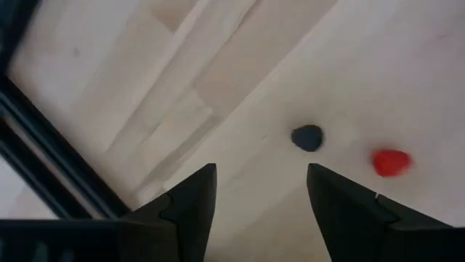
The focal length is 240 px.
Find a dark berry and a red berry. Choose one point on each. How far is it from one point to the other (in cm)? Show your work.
Dark berry: pixel (307, 137), depth ≈ 21.2 cm
Red berry: pixel (391, 161), depth ≈ 19.9 cm
Offset in the image plane ≈ 7.1 cm
Depth offset = 21.2 − 19.9 = 1.3 cm
Straight-line distance = √(offset in the image plane² + depth offset²) = √(7.1² + 1.3²) = 7.2 cm
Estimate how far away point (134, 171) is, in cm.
26.7
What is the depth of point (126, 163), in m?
0.268
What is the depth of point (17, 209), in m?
0.306
